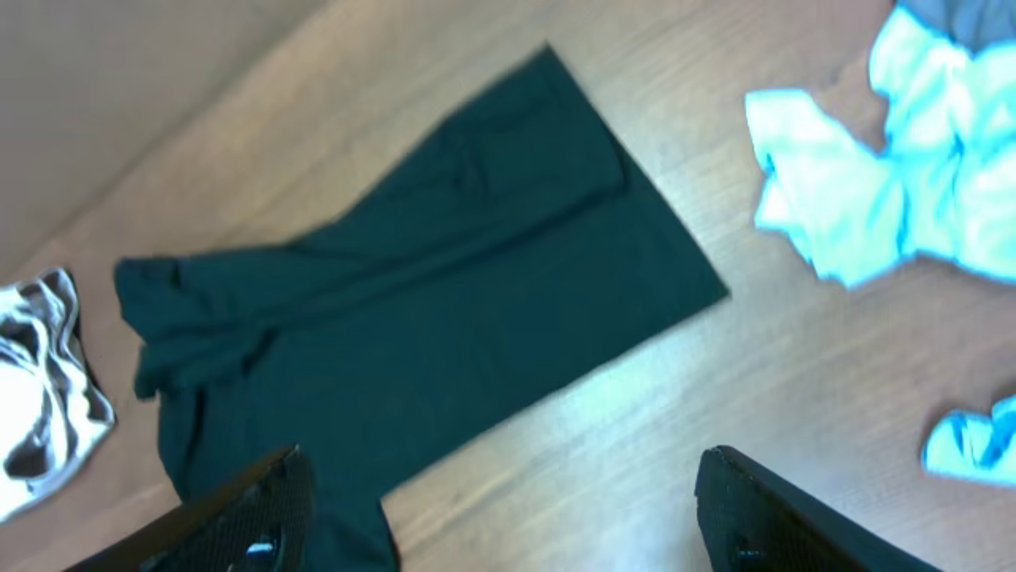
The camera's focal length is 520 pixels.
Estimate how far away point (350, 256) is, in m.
0.533
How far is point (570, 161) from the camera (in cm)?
46.6
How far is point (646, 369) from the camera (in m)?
0.436
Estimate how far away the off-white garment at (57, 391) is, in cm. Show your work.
Actual size ≈ 28.1 cm
Opposite edges: (57, 269), (57, 490)
Apparent size = 490 - 269 = 221 px
Depth = focal length × actual size / apparent size = 520 × 28.1 / 221 = 66.1 cm
